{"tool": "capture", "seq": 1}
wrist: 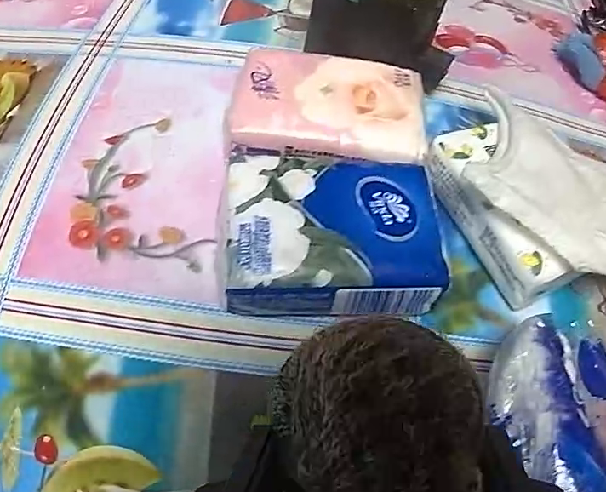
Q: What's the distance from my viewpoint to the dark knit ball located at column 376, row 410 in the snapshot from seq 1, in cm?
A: 8.2
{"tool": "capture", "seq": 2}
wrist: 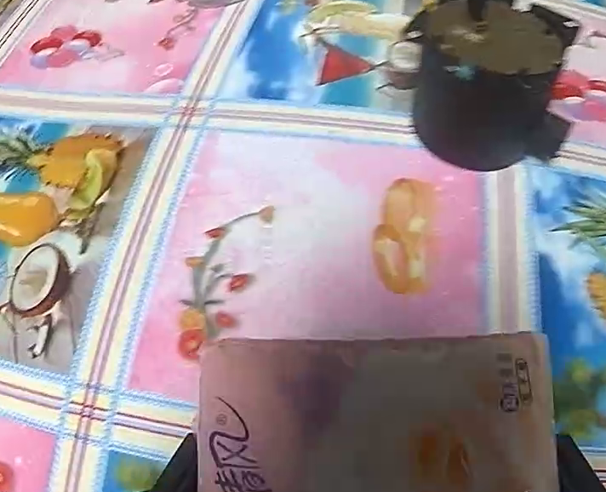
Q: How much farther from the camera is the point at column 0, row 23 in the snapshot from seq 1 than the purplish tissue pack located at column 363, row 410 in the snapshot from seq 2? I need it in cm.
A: 15.2
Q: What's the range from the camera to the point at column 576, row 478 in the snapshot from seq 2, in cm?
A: 8.4
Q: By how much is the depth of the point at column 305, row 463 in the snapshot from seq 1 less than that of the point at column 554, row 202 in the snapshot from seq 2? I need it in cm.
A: 12.4
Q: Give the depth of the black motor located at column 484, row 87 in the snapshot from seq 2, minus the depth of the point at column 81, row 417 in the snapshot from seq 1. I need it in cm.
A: 3.0
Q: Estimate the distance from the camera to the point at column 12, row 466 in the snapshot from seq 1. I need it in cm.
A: 13.9
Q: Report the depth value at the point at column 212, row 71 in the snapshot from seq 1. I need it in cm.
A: 24.2
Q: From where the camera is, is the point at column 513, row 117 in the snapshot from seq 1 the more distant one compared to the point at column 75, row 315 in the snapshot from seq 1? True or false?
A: true
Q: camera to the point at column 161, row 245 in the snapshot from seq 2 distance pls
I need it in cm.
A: 21.2
